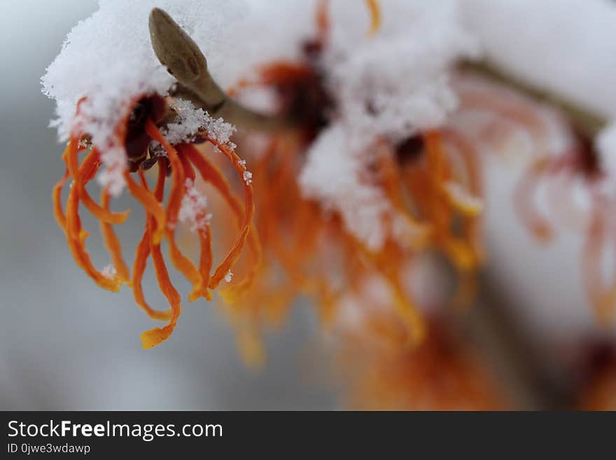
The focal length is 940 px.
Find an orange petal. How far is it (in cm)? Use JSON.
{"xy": [113, 242], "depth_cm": 7.8}
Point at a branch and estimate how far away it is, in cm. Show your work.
Pixel: (544, 96)
Edge pixels: (464, 61), (604, 127)
Apparent size = √((604 - 464)² + (127 - 61)²) = 155 px
Actual size ≈ 1.7 cm
Depth = focal length · actual size / apparent size = 940 · 1.7 / 155 = 10.3 cm
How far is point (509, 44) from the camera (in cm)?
10.4
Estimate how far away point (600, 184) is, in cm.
11.0
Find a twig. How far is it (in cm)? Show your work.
Pixel: (200, 76)
Edge pixels: (148, 23), (270, 131)
Apparent size = √((270 - 148)² + (131 - 23)²) = 163 px
Actual size ≈ 1.1 cm
Depth = focal length · actual size / apparent size = 940 · 1.1 / 163 = 6.3 cm
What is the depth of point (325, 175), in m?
0.10
